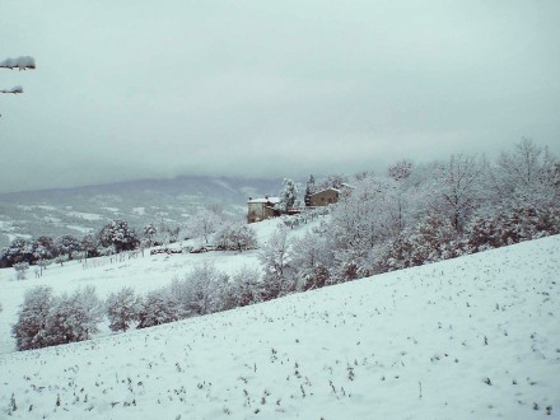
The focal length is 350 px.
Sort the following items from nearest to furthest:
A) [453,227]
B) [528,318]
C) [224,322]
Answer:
1. [528,318]
2. [224,322]
3. [453,227]

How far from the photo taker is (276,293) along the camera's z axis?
4830 cm

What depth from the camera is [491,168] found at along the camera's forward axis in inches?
2156

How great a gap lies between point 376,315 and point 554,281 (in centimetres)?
835

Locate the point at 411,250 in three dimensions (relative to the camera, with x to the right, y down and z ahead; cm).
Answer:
(1472, 459, 4194)

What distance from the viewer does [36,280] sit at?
233 feet

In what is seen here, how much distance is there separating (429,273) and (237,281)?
1096 inches

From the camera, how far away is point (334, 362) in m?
12.9

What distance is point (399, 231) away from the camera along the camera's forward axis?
50577 millimetres

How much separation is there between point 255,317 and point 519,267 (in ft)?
50.6

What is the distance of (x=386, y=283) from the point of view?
82.1 ft

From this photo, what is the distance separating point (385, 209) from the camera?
172 ft

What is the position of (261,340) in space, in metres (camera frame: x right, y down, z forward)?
(-0.94, 6.07, 16.22)

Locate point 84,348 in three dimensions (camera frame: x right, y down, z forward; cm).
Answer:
(-1226, 865, 2049)

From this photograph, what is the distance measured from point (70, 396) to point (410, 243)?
3762cm

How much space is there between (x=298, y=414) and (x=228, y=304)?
3817 centimetres

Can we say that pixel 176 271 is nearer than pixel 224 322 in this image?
No

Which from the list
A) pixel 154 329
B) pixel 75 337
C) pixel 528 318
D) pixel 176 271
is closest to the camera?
pixel 528 318

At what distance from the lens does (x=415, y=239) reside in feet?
136

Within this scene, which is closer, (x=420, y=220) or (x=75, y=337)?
(x=75, y=337)

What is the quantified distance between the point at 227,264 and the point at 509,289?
5303 centimetres

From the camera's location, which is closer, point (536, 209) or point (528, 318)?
point (528, 318)

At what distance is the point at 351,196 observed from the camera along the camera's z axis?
55.4 metres
